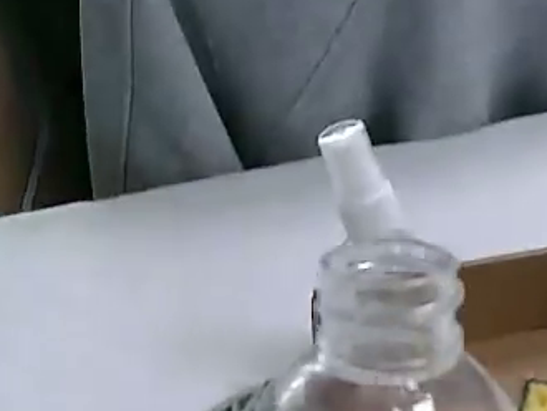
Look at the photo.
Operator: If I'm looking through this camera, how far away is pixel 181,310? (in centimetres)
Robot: 44.9 centimetres
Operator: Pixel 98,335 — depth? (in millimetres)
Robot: 451 millimetres
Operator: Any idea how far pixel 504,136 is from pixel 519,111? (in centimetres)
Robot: 5.8 centimetres
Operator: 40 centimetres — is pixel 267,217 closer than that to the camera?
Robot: no
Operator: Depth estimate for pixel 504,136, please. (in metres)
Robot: 0.517 metres
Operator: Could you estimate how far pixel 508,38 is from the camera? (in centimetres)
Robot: 55.2 centimetres
